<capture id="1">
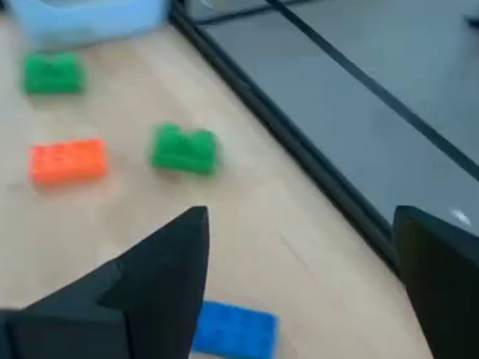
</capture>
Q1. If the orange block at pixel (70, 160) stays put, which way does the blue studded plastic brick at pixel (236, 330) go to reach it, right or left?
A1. Left.

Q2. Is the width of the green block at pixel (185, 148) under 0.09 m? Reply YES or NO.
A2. YES.

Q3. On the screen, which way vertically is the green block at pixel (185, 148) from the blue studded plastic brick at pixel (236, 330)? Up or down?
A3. Up.

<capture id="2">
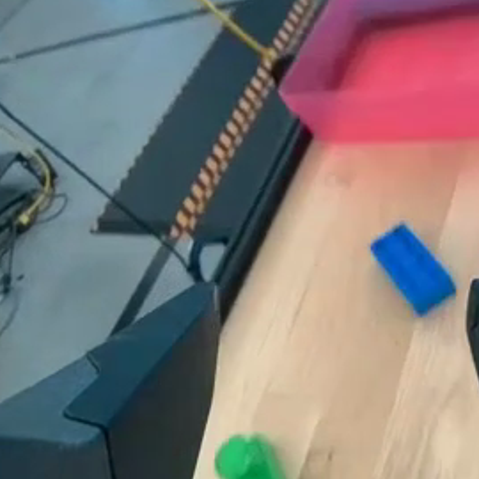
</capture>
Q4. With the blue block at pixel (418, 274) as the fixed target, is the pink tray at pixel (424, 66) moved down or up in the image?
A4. Down.

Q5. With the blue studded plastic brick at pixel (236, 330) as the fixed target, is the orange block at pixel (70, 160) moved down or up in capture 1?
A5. Down.

